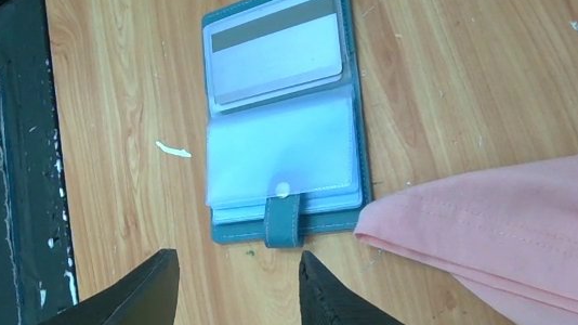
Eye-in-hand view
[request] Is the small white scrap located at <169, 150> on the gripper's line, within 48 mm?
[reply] no
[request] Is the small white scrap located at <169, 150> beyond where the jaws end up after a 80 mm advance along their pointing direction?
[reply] yes
